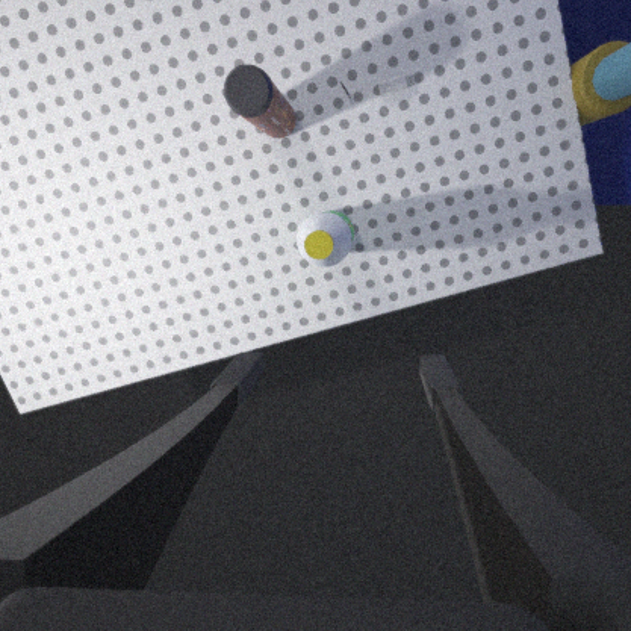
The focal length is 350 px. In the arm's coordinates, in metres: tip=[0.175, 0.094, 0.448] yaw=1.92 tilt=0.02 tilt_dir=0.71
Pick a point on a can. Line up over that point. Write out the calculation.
Can: at (259, 100)
Going straight down, the gripper lands at: (359, 245)
Gap right in the picture ≈ -0.104 m
Gap up in the picture ≈ 0.168 m
Picture right, in the arm's axes = (cos(yaw), sin(yaw)) = (cos(1.92), sin(1.92)) = (-0.342, 0.940)
Picture up, in the arm's axes = (-sin(yaw), cos(yaw)) = (-0.940, -0.342)
Move = gap right · picture right + gap up · picture up = -0.104 · (-0.342, 0.940) + 0.168 · (-0.940, -0.342) = (-0.122, -0.155) m
Goal = tip + move = (0.175, 0.094) + (-0.122, -0.155) = (0.053, -0.061) m
Distance to move = √((-0.122)² + (-0.155)²) = 0.197 m
Lined up before moving (within 0.02 m)? 0.197 ≥ 0.02, so no
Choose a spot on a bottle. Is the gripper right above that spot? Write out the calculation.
Bottle: at (323, 241)
Going straight down, the gripper lands at: (359, 245)
Gap right in the picture ≈ -0.034 m
Gap up in the picture ≈ 0.024 m
Picture right, in the arm's axes = (cos(yaw), sin(yaw)) = (cos(1.92), sin(1.92)) = (-0.342, 0.940)
Picture up, in the arm's axes = (-sin(yaw), cos(yaw)) = (-0.940, -0.342)
Move = gap right · picture right + gap up · picture up = -0.034 · (-0.342, 0.940) + 0.024 · (-0.940, -0.342) = (-0.011, -0.040) m
Goal = tip + move = (0.175, 0.094) + (-0.011, -0.040) = (0.164, 0.054) m
Distance to move = √((-0.011)² + (-0.040)²) = 0.041 m
Lined up (within 0.02 m)? 0.041 ≥ 0.02, so no
